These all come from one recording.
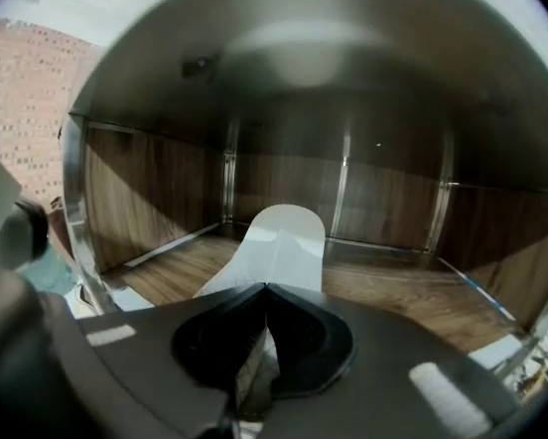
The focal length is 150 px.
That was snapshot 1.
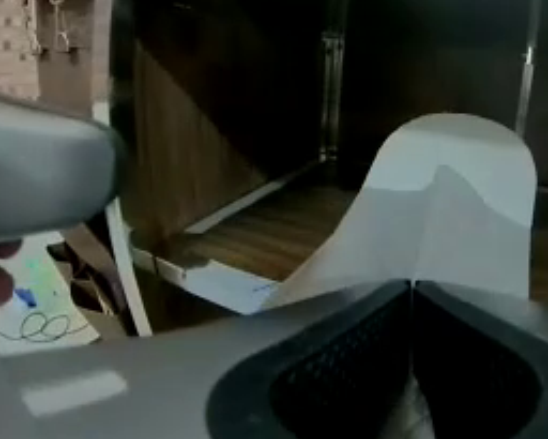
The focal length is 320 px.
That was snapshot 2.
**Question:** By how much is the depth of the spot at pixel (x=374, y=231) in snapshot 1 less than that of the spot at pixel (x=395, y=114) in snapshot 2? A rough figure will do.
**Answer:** 0.12 meters

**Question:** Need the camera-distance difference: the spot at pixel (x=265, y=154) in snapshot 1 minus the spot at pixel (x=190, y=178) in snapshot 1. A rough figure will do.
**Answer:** 0.11 meters

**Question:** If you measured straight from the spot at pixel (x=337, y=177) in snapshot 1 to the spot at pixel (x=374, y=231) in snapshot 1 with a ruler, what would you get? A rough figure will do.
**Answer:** 0.20 meters

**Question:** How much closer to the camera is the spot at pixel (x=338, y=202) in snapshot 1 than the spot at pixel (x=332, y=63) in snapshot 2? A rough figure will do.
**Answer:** 0.14 meters

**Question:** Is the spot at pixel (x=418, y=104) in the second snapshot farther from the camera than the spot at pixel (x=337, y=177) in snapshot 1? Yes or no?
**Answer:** Yes

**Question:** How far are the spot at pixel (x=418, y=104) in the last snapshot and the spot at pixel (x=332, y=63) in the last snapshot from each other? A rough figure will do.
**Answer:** 0.18 meters

